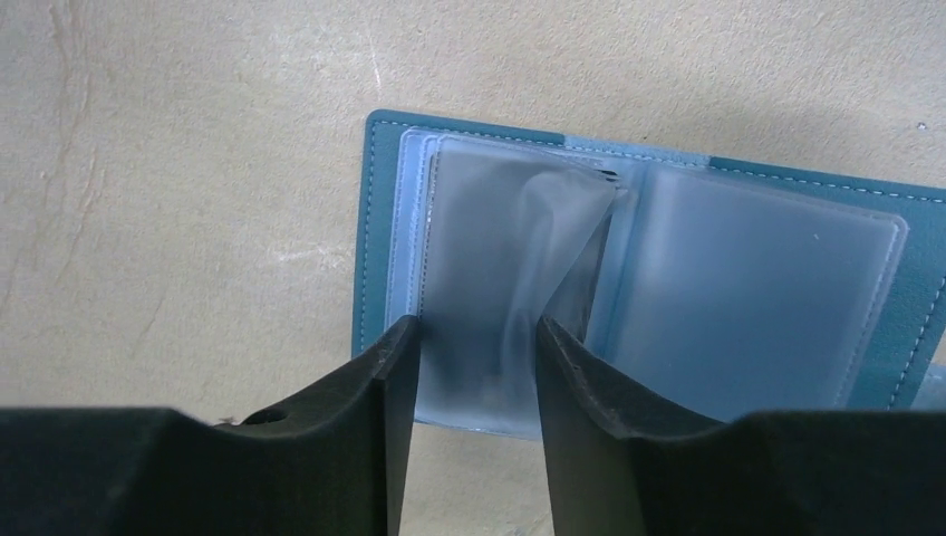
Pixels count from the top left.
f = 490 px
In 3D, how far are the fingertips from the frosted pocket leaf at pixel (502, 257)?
2.2 centimetres

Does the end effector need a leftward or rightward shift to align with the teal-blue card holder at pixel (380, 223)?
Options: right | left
left

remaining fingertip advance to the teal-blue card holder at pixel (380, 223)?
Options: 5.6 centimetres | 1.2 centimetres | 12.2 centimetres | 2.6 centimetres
2.6 centimetres

